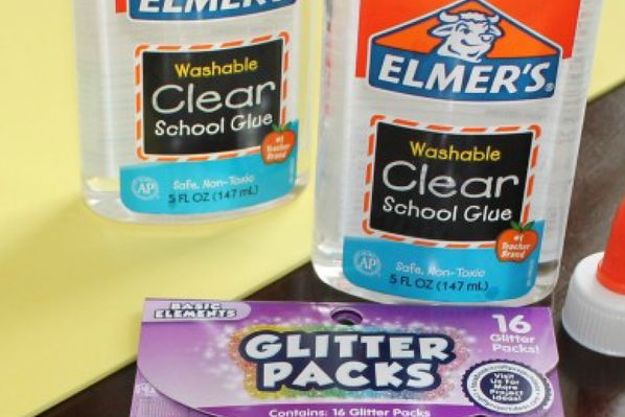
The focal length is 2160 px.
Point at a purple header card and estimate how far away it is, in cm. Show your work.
Position in the image: (349, 363)
Edge pixels: (139, 356), (554, 366)
Apparent span = √((554 - 139)² + (366 - 356)²) = 415 px
True span ≈ 9.6 cm
Distance from the camera = focal length · true span / apparent span = 2160 · 9.6 / 415 = 50.0 cm
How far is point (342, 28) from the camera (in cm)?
51.1
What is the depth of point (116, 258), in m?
0.55
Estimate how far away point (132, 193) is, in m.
0.55
